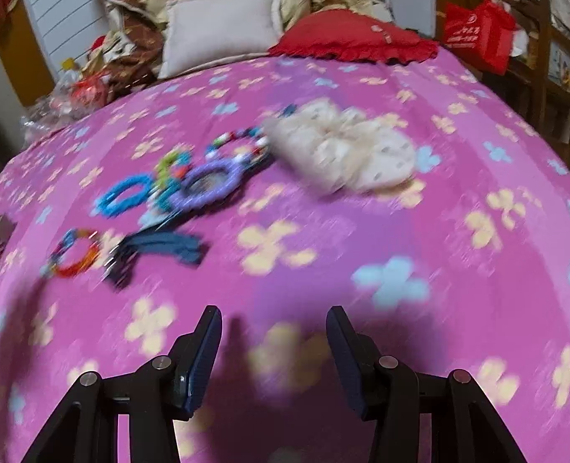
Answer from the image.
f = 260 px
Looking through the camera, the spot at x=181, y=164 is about 23.2 centimeters away.
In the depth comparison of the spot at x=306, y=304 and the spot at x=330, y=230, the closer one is the spot at x=306, y=304.
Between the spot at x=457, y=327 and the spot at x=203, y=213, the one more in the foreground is the spot at x=457, y=327.
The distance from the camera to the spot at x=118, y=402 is 5.5 centimeters.
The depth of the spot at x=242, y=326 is 13.5 centimeters.
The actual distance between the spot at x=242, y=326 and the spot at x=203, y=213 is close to 9.8 centimeters.
